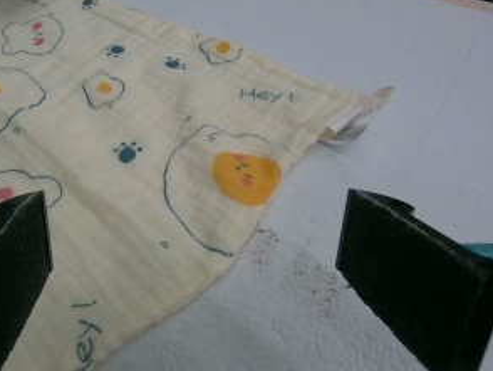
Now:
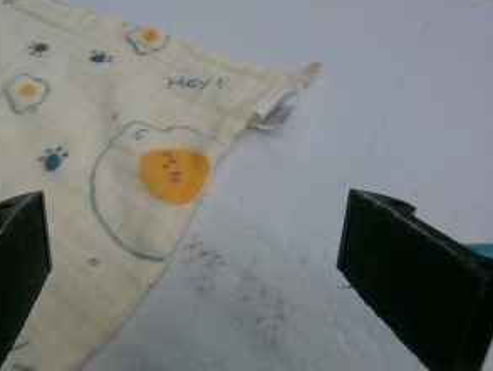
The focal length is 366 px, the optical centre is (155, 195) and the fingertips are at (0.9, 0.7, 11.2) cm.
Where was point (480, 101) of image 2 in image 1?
out of view
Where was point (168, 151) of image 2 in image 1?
[240, 155]
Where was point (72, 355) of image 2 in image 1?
[136, 321]
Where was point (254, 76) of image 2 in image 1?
[325, 94]
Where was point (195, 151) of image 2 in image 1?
[266, 158]
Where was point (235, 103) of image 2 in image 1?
[306, 117]
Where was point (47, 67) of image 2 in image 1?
[123, 68]
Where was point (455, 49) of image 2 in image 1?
out of view
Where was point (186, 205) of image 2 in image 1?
[257, 207]
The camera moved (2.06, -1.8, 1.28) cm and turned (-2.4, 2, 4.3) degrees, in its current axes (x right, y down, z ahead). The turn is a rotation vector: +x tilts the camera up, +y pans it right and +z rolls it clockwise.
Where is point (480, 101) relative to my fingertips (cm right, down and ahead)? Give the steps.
Match in image 1: out of view, so can't triangulate
Estimated depth ≈ 19.8 cm
Right of the camera ≈ 17.8 cm
Down from the camera ≈ -5.2 cm
From the fingertips = (right, down, depth) - fingertips = (17.8, -5.2, 19.8) - (0.9, 0.7, 11.2) = (16.9, -5.9, 8.6) cm
Between the fingers? no
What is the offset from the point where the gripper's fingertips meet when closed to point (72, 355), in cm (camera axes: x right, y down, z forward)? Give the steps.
Match in image 1: (136, 321)
Lens distortion: small
With the camera's turn undone = (136, 321) rotated by (2.4, -2, -4.3) degrees = (132, 306)
Shift in x = 132 - 72 = 60 px
Pixels from centre = 132 - 155 = -23 px
Depth = (focal length * move right - pixels from centre * move ahead) / shift = (366 * 2.06 - (-23) * 1.28) / 60 = (753.96 - (-29.44)) / 60 = 783.4 / 60 = 13.1 cm
Right of the camera = (x - centre x) * depth / focal length = (72 - 155) * 13.1 / 366 = -3.0 cm
Down from the camera = (y - centre y) * depth / focal length = (355 - 195) * 13.1 / 366 = 5.7 cm
From the fingertips = (right, down, depth) - fingertips = (-3.0, 5.7, 13.1) - (0.9, 0.7, 11.2) = (-3.9, 5.0, 1.9) cm
Between the fingers? no
